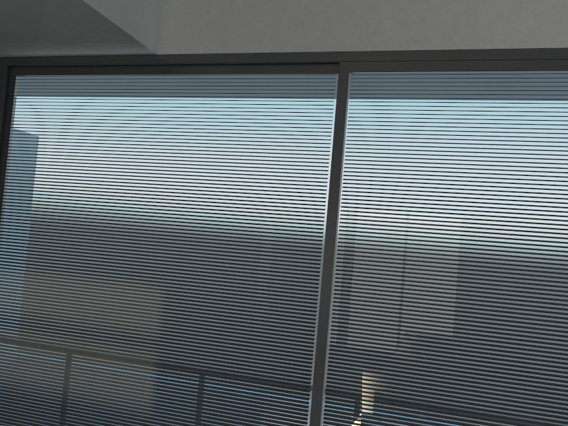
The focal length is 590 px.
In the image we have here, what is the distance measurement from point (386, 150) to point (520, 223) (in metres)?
0.65

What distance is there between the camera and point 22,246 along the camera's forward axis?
10.4ft

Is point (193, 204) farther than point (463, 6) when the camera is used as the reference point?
Yes

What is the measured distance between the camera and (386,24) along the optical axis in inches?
109

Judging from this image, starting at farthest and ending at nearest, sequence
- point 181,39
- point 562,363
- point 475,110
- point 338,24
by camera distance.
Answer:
1. point 181,39
2. point 338,24
3. point 475,110
4. point 562,363

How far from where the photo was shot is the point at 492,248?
256 centimetres

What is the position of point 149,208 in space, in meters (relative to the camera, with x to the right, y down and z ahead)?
(-0.70, -0.03, 3.03)

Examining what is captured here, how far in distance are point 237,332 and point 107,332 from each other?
0.72 m

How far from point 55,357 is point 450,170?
7.31ft

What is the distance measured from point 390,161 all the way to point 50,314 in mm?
1957

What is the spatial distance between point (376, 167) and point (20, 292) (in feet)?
6.74

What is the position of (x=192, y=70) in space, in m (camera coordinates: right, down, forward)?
(-0.48, -0.74, 3.03)

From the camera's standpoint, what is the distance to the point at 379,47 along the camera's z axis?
276 centimetres

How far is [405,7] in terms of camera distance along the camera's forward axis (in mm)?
2745

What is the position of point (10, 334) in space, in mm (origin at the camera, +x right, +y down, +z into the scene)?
(-1518, 676, 3194)

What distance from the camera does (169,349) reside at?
292 centimetres

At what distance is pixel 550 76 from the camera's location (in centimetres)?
256

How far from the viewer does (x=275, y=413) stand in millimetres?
2746

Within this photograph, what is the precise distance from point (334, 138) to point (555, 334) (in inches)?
50.3

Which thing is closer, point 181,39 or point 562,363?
point 562,363

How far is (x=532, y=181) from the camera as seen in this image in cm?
254

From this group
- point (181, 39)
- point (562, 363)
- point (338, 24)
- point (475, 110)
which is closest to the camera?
point (562, 363)
